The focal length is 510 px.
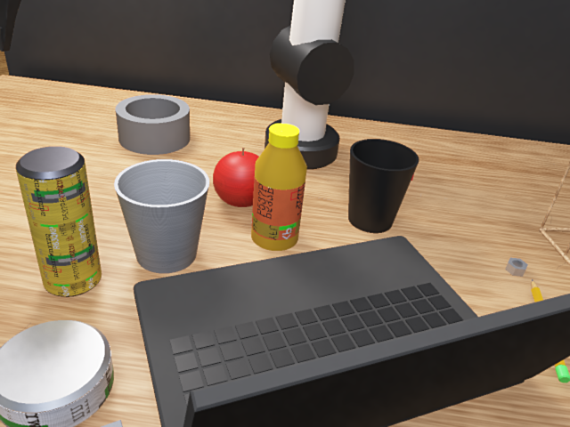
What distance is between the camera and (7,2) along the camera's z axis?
0.513 meters

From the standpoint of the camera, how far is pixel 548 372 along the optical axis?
1.491ft

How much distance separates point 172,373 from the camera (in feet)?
1.330

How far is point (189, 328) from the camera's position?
44.5 centimetres

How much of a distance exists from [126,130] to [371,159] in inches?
13.30

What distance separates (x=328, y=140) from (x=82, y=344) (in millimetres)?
446

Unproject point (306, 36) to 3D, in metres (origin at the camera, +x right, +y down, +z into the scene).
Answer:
(0.027, -0.221, 0.643)

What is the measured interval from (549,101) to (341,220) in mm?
495

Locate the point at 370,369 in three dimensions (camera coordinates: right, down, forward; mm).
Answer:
(37, 67, 222)

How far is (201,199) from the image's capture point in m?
0.485

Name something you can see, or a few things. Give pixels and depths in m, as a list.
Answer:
- nut [517,267]: 0.560 m
- cup [377,184]: 0.562 m
- can [54,374]: 0.368 m
- laptop [329,318]: 0.469 m

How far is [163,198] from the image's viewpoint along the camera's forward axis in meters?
0.546

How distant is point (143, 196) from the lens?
0.533 m

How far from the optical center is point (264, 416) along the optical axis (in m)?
0.232

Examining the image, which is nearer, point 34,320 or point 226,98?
point 34,320

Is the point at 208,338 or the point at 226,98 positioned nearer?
the point at 208,338

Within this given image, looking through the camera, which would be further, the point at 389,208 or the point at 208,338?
the point at 389,208

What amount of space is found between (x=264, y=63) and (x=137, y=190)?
0.452m
